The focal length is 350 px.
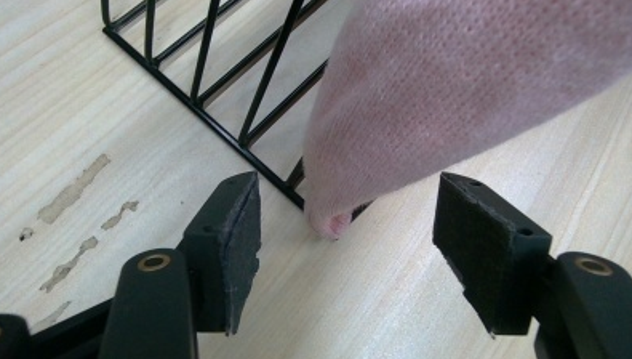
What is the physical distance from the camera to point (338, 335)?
6.37 inches

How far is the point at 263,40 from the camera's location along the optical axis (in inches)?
7.69

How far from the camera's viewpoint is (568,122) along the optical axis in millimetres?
206

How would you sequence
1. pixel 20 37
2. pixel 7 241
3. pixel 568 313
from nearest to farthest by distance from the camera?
1. pixel 568 313
2. pixel 7 241
3. pixel 20 37

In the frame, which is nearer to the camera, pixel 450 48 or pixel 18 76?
pixel 450 48

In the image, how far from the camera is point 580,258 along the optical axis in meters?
0.068

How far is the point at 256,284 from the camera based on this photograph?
0.535 feet

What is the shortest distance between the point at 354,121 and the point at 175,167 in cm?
11.6

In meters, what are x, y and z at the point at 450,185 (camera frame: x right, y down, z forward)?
(0.039, 0.002, 0.099)

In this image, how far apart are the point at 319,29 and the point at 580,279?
7.13 inches

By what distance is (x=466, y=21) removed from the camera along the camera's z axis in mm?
60

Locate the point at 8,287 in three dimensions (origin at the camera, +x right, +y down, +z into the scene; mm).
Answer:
(-133, 47, 150)

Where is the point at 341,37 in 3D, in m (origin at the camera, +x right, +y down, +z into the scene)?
(0.006, -0.035, 0.085)

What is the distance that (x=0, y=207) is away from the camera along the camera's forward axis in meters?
0.158

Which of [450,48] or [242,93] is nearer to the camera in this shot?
[450,48]

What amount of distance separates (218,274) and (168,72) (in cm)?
14.7

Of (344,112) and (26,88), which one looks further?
(26,88)

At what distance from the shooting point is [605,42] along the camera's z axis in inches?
2.12

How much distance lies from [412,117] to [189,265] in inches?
2.25

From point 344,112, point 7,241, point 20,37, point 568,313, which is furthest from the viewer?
point 20,37

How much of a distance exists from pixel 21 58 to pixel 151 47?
0.070m

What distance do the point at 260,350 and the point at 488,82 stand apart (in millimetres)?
144

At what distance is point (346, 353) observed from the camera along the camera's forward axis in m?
0.160
